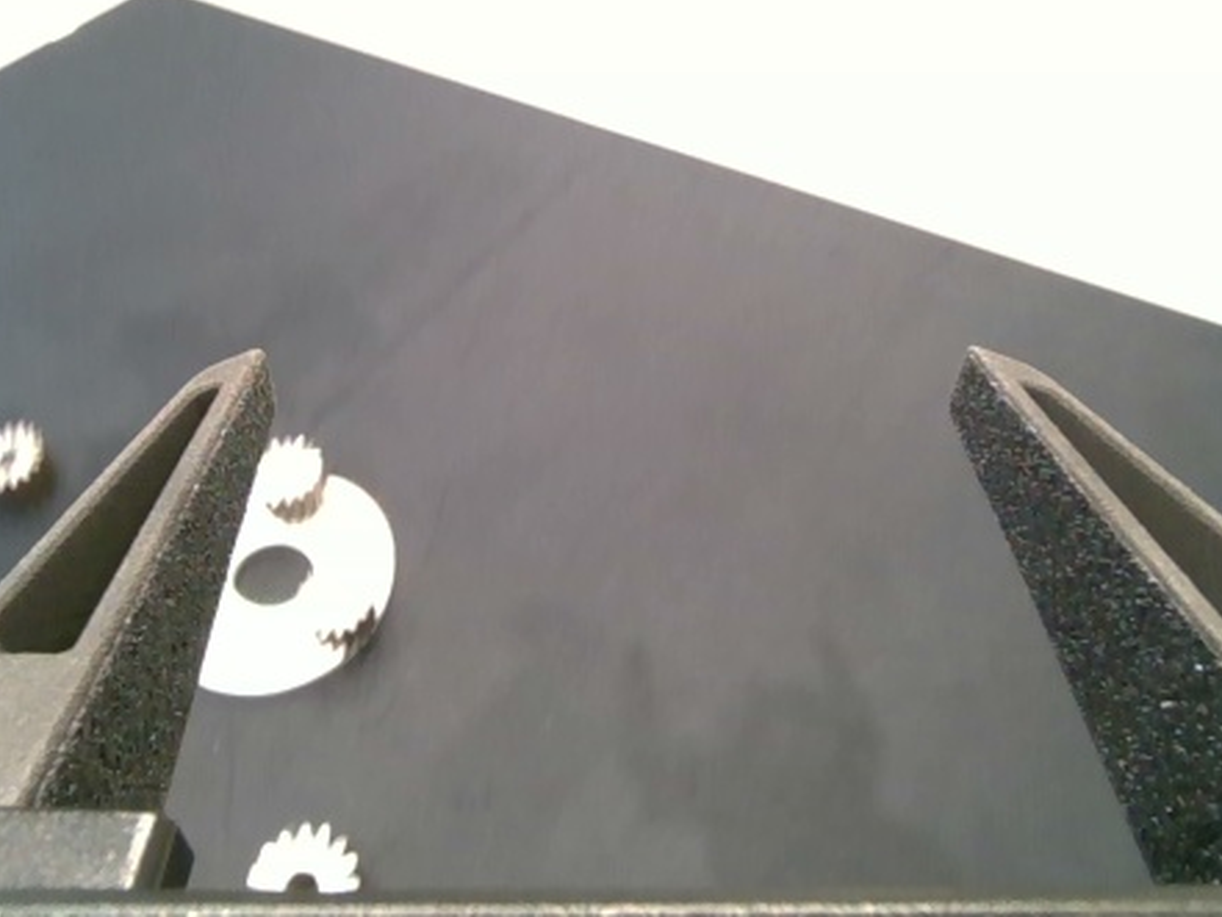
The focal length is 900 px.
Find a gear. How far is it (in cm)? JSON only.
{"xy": [306, 857], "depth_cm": 41.9}
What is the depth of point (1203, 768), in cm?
7.8
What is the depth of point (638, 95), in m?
0.849
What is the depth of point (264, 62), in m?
0.897
